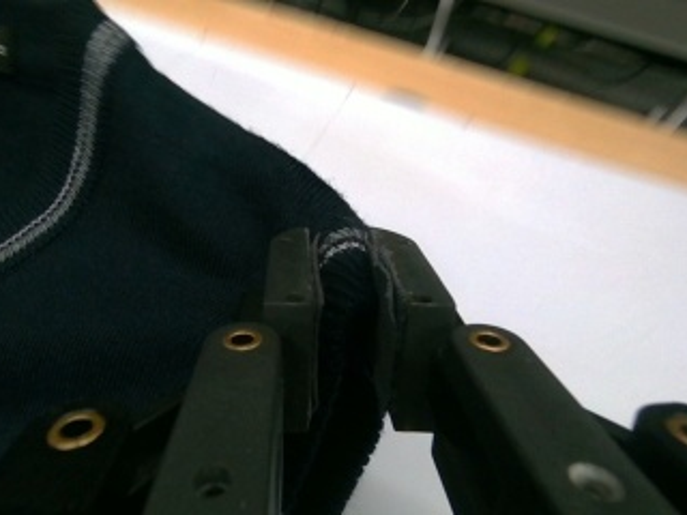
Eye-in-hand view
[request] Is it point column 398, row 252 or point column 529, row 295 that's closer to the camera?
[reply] point column 398, row 252
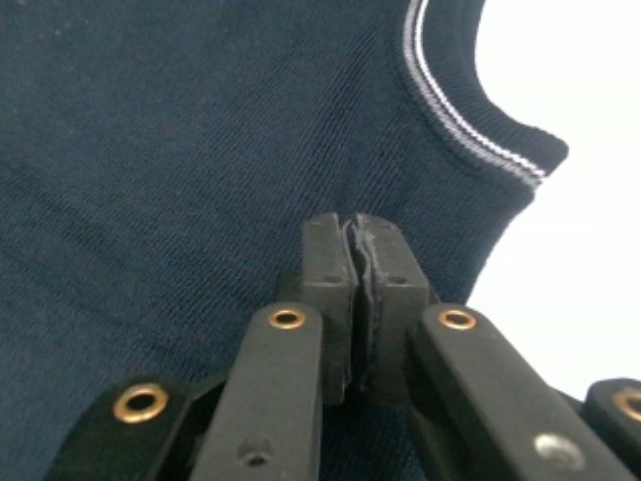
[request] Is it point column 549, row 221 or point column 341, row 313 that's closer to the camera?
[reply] point column 341, row 313
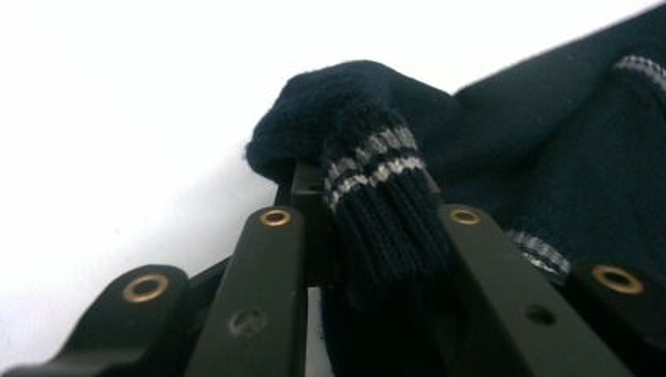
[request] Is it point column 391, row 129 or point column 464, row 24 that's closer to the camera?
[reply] point column 391, row 129
